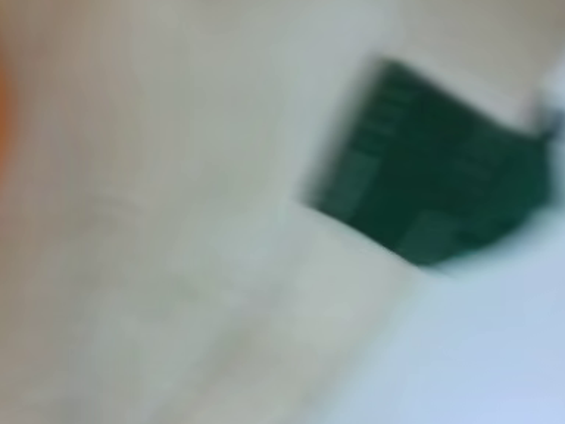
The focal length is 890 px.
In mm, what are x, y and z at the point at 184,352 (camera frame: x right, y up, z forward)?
(-27, -38, 243)

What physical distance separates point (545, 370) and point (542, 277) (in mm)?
24

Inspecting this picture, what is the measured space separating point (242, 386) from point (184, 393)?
16 millimetres

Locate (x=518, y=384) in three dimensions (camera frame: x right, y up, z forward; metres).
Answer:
(0.061, -0.045, 0.236)

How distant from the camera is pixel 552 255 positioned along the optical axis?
0.24 meters

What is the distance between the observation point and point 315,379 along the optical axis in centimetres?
24.3

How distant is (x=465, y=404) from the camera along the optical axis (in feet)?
0.78

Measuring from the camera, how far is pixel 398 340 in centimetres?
24.0

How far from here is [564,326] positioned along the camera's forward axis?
23.5cm

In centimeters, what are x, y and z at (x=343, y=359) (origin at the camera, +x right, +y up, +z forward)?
(1.6, -4.0, 24.2)

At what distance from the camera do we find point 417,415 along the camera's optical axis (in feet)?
0.79

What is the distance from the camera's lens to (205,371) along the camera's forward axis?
24.4cm

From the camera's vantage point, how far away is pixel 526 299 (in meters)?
0.24

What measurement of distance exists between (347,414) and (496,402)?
1.53 inches

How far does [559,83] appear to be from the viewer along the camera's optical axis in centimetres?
23.7
